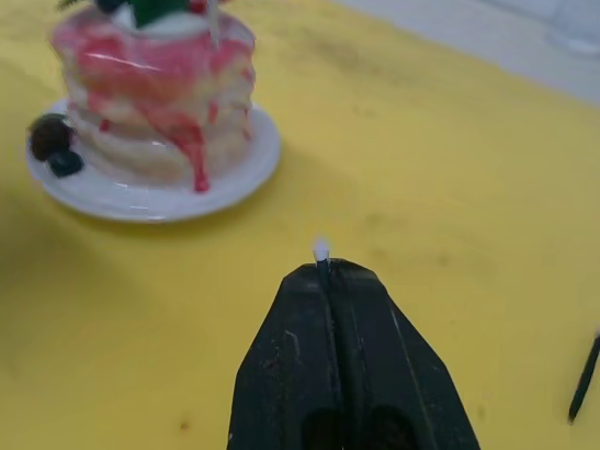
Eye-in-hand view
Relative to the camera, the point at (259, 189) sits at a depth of 22 cm.
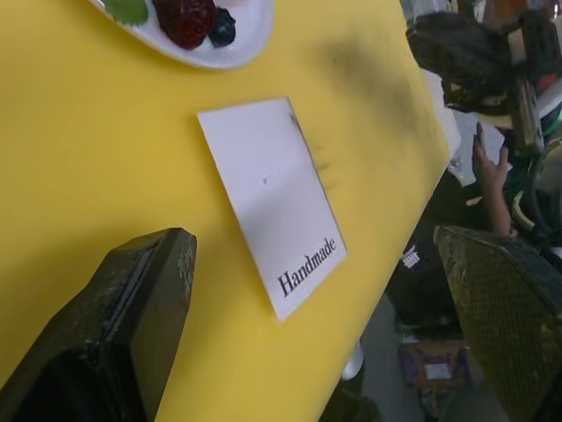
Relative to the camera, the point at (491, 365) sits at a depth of 8 cm.
